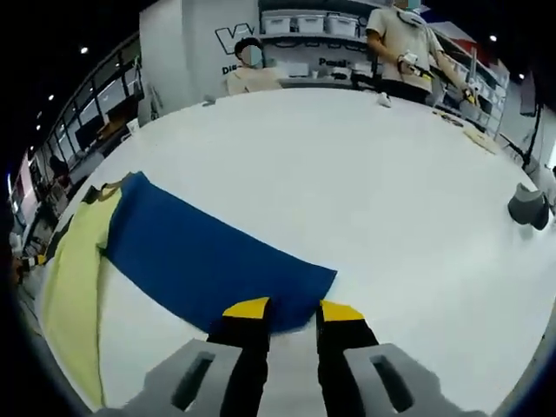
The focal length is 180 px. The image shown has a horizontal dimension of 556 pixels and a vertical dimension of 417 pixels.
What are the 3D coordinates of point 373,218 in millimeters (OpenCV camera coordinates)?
(93, 3, 180)

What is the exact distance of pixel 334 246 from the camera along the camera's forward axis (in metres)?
0.162

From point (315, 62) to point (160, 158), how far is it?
2547 millimetres

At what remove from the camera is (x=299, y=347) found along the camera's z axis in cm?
10.6

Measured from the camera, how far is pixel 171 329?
11.3 cm

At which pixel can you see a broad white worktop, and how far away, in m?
(365, 191), 0.209 m

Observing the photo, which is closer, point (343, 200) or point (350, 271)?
point (350, 271)

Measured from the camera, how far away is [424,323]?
99 millimetres

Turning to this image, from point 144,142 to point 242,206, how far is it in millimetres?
627

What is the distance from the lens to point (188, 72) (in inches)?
62.37

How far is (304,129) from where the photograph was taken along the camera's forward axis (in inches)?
13.83

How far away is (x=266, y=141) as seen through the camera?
1.061 ft

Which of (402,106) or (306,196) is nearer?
(306,196)

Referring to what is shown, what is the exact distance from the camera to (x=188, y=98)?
1844mm

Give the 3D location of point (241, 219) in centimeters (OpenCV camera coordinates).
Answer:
(-4.9, 0.4, 19.3)

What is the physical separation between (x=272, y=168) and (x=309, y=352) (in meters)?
0.229

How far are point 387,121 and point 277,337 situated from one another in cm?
54.0

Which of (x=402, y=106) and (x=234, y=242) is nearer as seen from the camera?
(x=234, y=242)
